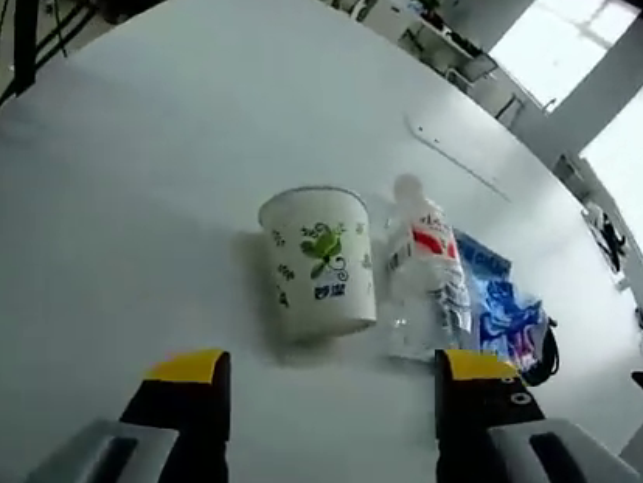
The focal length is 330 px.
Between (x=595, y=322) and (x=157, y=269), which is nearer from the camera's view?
(x=157, y=269)

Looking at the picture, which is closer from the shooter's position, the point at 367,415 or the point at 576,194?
the point at 367,415

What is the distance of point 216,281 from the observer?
19.8 centimetres

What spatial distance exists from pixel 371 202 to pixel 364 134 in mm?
124

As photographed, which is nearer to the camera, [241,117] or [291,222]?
[291,222]

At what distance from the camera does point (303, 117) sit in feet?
1.157

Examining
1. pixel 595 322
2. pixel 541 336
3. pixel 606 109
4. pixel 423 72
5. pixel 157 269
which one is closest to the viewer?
pixel 157 269

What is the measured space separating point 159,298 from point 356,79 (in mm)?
480

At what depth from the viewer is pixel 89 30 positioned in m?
1.222

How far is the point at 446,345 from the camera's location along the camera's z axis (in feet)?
0.752

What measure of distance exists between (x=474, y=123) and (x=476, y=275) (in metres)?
0.632

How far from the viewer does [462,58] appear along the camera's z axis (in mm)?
2818

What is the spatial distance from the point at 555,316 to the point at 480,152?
0.396 m

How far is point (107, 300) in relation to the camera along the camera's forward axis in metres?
0.154

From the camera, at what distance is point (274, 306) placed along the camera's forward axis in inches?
8.25

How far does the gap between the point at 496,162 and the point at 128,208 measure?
75.2 cm

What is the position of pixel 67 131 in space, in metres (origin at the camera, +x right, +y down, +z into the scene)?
(-0.198, -0.078, 0.186)

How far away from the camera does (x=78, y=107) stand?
7.88 inches

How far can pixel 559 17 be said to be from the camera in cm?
247.9

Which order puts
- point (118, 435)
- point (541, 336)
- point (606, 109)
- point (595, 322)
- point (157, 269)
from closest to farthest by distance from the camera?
point (118, 435) < point (157, 269) < point (541, 336) < point (595, 322) < point (606, 109)

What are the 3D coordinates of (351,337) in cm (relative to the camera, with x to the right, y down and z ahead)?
(2.1, 6.9, 22.6)

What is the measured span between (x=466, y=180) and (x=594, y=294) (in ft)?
1.790

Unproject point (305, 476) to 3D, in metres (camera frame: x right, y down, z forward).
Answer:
(-0.011, 0.136, 0.154)
